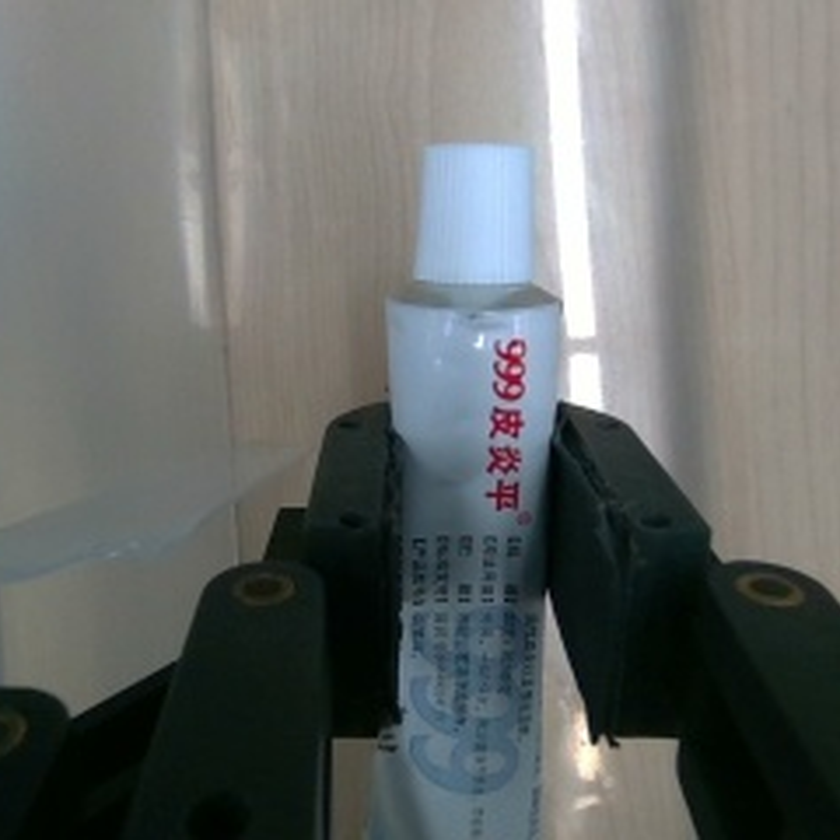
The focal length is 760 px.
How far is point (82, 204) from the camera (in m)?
0.152
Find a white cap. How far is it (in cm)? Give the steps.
Pixel: (477, 176)
Opposite edges: (472, 145), (472, 281)
Span in the image = 281 - 145 = 136 px
Physical span ≈ 1.6 cm
Distance from the camera = focal length · physical span / span in the image = 760 · 1.6 / 136 = 8.9 cm
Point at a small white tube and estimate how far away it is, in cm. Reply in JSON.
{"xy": [474, 320], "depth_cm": 8.8}
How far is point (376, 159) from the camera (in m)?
0.152
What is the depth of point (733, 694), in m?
0.063
